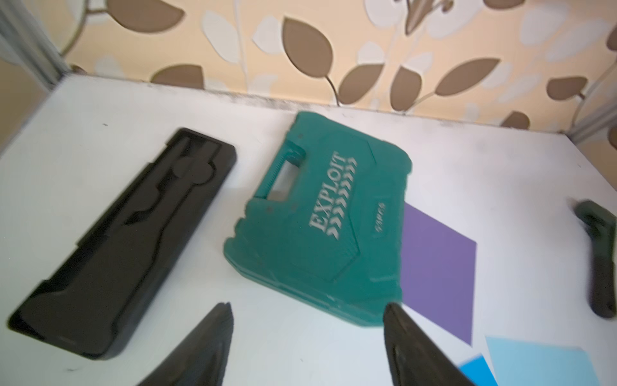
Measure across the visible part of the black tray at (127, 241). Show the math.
Actual size ≈ 9.2 cm
Edge pixels: (100, 218), (166, 277)
Size in the image = √((166 − 100)² + (277 − 218)²) = 89 px
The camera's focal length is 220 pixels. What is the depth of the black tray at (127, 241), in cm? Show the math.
Depth = focal length × actual size / size in the image = 220 × 9.2 / 89 = 22.7 cm
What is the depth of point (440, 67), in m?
0.393
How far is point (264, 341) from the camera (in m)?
0.227
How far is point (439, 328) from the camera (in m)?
0.265
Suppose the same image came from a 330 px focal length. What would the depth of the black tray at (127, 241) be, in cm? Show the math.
Depth = focal length × actual size / size in the image = 330 × 9.2 / 89 = 34.1 cm
